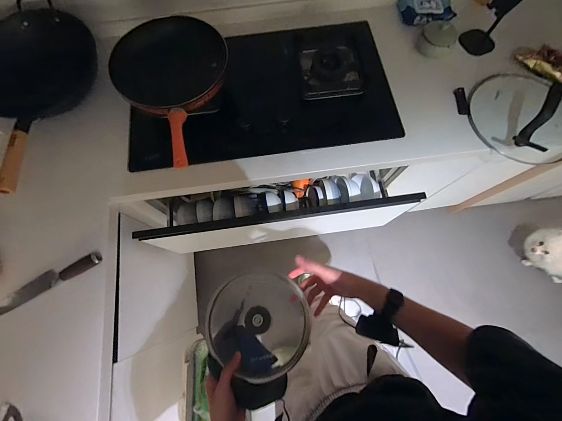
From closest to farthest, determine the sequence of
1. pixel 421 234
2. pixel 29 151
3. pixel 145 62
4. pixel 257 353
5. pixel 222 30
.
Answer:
1. pixel 257 353
2. pixel 29 151
3. pixel 145 62
4. pixel 222 30
5. pixel 421 234

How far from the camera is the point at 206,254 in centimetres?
136.7

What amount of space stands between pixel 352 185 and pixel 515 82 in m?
0.596

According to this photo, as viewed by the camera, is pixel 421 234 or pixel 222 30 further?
pixel 421 234

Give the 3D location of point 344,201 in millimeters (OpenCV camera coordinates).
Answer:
(220, -32, 883)

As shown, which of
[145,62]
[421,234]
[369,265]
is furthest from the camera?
[421,234]

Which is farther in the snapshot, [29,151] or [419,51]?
[419,51]

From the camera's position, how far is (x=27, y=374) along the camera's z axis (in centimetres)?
57.9

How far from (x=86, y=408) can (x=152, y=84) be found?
2.688ft

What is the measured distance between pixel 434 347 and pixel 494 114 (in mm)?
736

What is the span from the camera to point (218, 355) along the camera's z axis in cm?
45.6

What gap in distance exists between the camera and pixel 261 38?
2.293 ft

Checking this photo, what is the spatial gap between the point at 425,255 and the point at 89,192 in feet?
6.973

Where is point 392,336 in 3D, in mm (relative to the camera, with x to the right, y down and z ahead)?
(195, 222, 445)

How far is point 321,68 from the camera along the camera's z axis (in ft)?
2.524

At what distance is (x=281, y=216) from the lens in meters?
0.756

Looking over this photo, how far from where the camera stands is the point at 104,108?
2.324 ft

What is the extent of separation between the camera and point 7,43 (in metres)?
0.736

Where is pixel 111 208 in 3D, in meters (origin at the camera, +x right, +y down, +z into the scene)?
(-0.451, -0.005, 0.678)

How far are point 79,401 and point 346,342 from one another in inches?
24.52

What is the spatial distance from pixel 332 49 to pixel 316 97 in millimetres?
169

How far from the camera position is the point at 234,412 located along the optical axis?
397 mm

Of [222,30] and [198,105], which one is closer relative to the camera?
[198,105]
